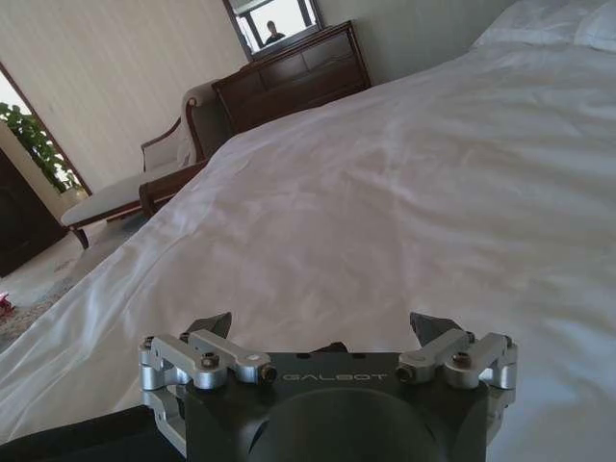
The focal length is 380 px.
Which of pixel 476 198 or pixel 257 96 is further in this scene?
pixel 257 96

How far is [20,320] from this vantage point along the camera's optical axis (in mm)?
2612

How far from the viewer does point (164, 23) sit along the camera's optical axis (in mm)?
3258

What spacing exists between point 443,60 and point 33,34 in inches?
145.90

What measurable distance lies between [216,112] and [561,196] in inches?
124.45

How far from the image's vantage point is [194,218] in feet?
2.642

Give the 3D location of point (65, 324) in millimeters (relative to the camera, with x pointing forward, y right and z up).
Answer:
(610, -387, -147)

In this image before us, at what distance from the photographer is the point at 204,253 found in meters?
0.600

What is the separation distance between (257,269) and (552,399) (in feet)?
1.170

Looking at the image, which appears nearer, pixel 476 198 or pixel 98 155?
pixel 476 198

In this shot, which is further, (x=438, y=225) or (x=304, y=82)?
(x=304, y=82)

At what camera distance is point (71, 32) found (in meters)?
3.421

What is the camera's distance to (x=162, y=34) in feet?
10.847

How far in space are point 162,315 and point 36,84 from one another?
438.0cm

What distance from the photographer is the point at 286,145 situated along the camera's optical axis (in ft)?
3.376

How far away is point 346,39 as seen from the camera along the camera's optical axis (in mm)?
2676

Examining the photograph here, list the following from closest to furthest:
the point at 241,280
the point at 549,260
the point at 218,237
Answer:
the point at 549,260
the point at 241,280
the point at 218,237

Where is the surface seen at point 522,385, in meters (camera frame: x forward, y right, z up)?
(0.235, 0.137, -0.095)

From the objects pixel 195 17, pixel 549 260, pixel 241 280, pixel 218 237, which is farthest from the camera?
pixel 195 17

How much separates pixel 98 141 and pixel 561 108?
4279mm

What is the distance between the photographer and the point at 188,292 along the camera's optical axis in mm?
518

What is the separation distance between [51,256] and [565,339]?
4.754 m

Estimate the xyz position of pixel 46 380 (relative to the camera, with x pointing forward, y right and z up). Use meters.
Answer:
(0.438, -0.301, -0.171)
